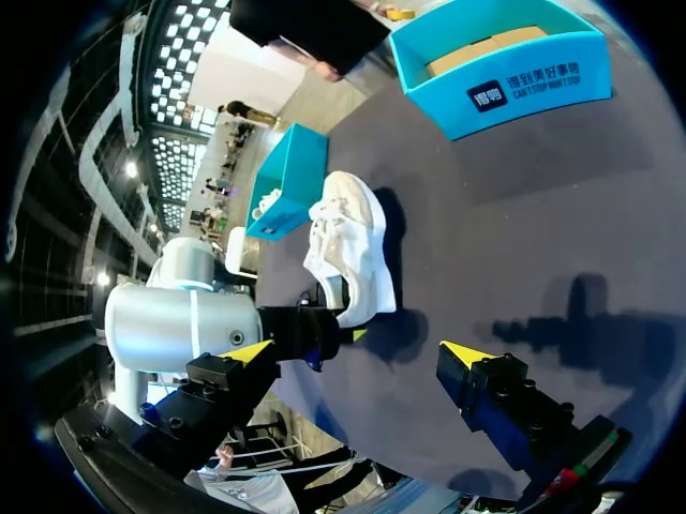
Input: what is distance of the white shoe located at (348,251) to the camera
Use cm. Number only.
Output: 35
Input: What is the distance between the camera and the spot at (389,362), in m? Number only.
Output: 0.39
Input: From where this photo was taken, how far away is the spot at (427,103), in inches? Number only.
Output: 11
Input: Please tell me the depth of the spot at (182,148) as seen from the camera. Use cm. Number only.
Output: 520
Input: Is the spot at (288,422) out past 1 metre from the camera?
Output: yes
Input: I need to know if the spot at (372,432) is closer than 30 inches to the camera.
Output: yes
